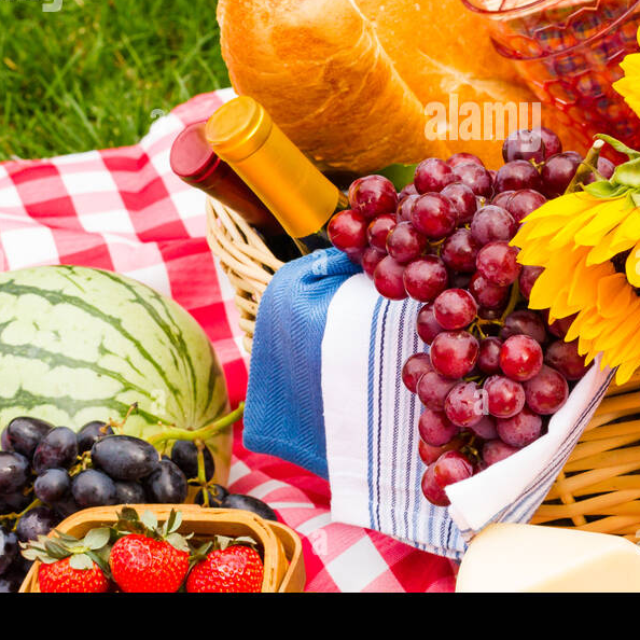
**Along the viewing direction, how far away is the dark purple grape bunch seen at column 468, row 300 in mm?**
913

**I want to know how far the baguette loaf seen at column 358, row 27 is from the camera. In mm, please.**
1036

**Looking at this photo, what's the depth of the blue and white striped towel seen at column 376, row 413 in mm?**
977

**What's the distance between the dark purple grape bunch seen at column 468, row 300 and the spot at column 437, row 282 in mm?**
23

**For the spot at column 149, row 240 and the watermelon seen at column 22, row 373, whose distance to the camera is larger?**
spot at column 149, row 240

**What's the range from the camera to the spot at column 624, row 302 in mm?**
866

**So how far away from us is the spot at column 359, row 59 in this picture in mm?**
1036

